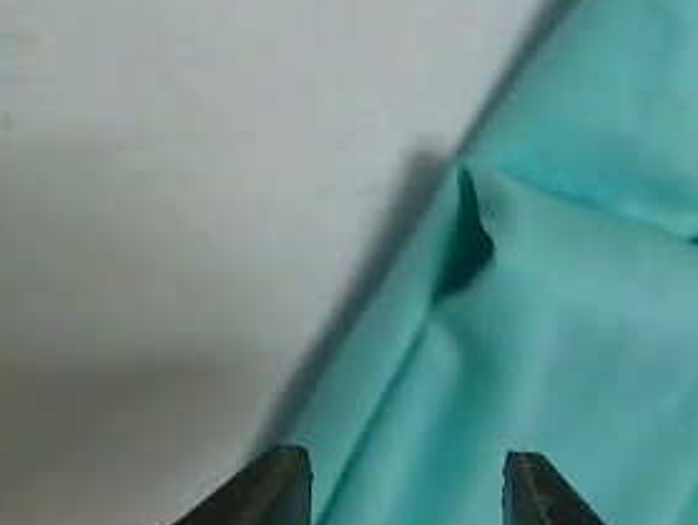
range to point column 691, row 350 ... 23.3 cm
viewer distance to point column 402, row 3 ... 16.4 cm
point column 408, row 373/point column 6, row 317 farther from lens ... point column 408, row 373
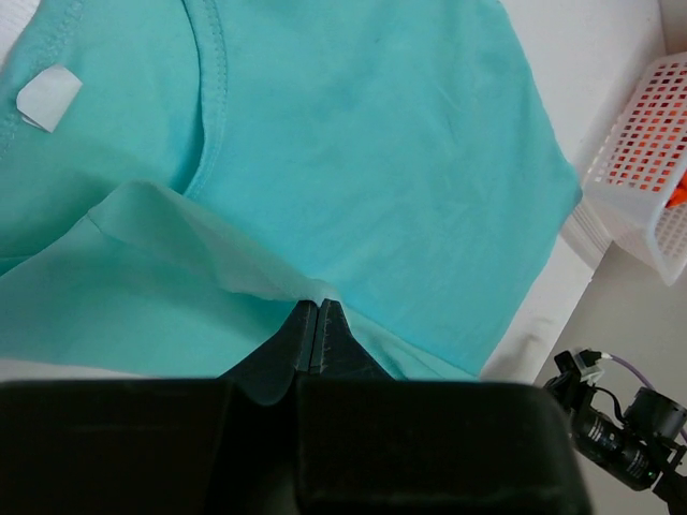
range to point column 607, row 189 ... 53.1 cm
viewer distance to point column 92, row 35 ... 17.8 cm
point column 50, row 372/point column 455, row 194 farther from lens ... point column 455, row 194
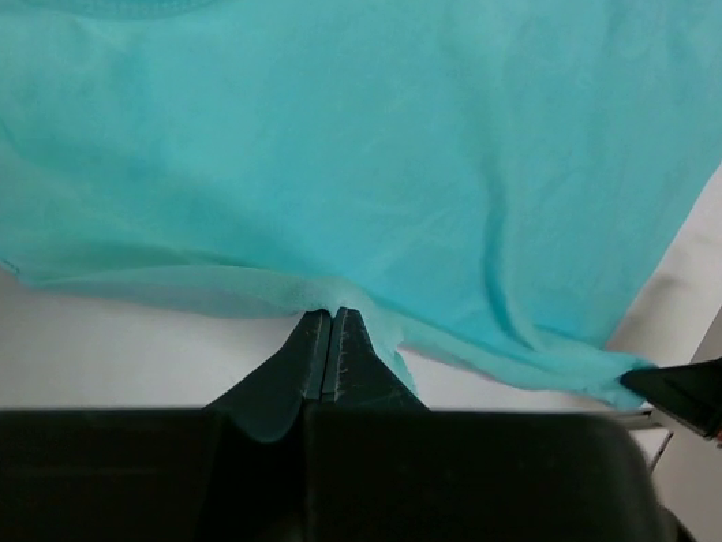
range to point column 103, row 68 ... 21.0 cm
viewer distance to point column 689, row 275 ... 62.0 cm
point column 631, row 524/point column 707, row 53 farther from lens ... point column 707, row 53
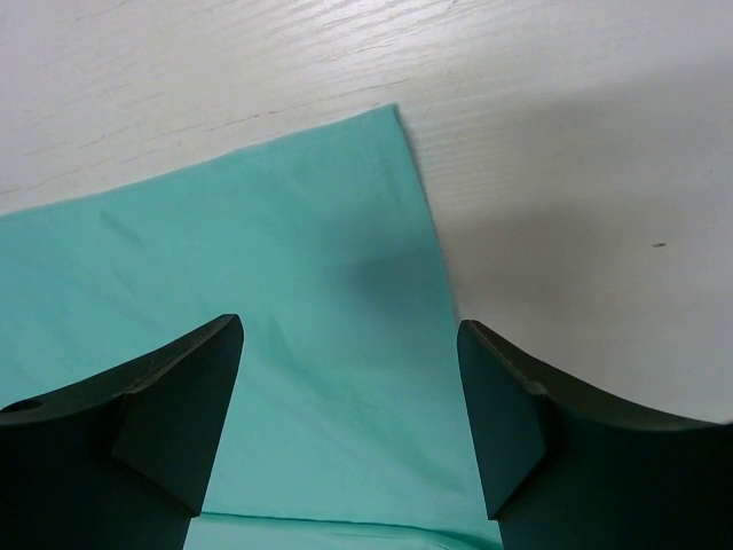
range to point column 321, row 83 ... 18.4 cm
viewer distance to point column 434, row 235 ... 20.0 cm
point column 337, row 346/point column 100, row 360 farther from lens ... point column 100, row 360
